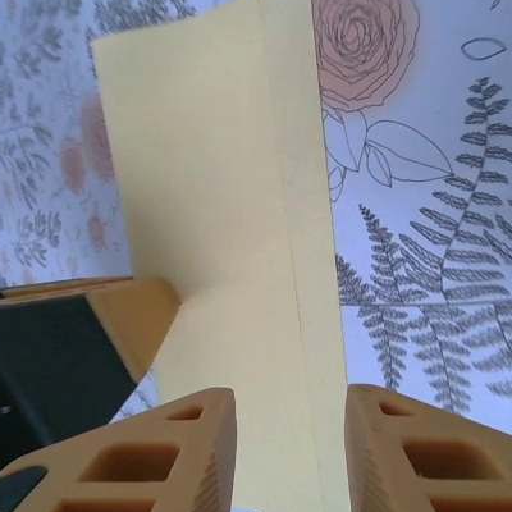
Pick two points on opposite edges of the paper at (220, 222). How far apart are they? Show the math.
True size ≈ 19.8 cm
Endpoints: (201, 16), (248, 508)
Apparent size = sqrt((248 - 201)^2 + (508 - 16)^2) = 494 px
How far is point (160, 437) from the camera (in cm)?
7.2
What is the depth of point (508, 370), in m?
0.119
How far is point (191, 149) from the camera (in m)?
0.188
